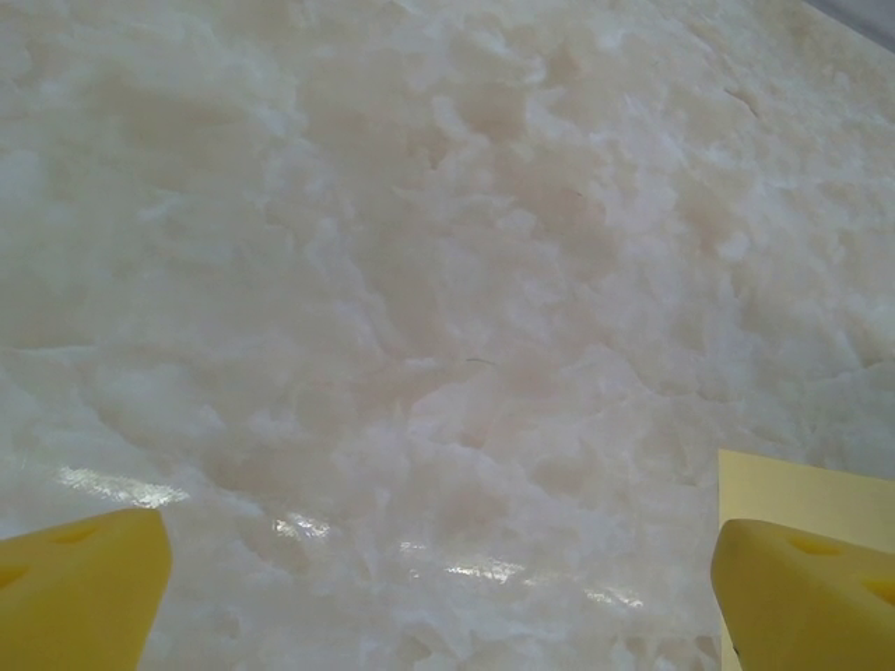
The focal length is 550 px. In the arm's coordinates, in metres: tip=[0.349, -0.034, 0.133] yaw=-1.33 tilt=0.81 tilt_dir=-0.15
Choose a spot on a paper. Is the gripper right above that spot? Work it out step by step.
Paper: pixel (843, 506)
Where the gripper would land: (319, 518)
Offset right in the image ≈ 0.268 m
Offset up in the image ≈ 0.004 m
Image right, in the arm's axes = (cos(yaw), sin(yaw)) = (cos(-1.33), sin(-1.33)) = (0.238, -0.971)
Image up, in the arm's axes = (-sin(yaw), cos(yaw)) = (0.971, 0.238)
Move = offset right × image right + offset up × image up = 0.268 × (0.238, -0.971) + 0.004 × (0.971, 0.238) = (0.068, -0.259) m
Target = tip + move = (0.349, -0.034) + (0.068, -0.259) = (0.417, -0.293) m
Distance to move = √(0.068² + (-0.259)²) = 0.268 m
Lined up (within 0.02 m)? 0.268 ≥ 0.02, so no
